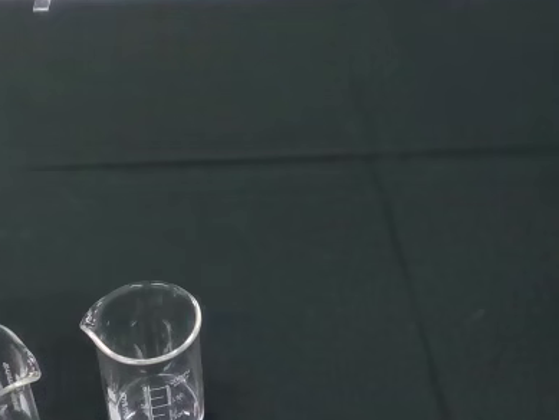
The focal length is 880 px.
Q: Determine the distance from the spot at pixel (518,81) to the spot at pixel (180,49). Report lengths in centimetres. Digits only.
A: 35.6
Q: 120 centimetres — is the spot at pixel (397,58) closer than that to the camera? Write 1 for yes and 0 for no.
A: 1
Q: How far does the spot at pixel (247,81) sit from the spot at pixel (460,200)? Report lengths in centimetres. Digits only.
A: 26.6
Q: Determine whether the spot at pixel (460,200) or the spot at pixel (518,81) is closer to the camera.
A: spot at pixel (460,200)
Q: Less than 60 centimetres from the camera: is that where the spot at pixel (247,81) is? Write 1 for yes and 0 for no.
A: 0
Q: is the camera less than 30 centimetres away from the spot at pixel (236,386)
Write 1 for yes and 0 for no.
A: 0
Q: which is deeper the spot at pixel (180,49) or the spot at pixel (154,396)
A: spot at pixel (180,49)
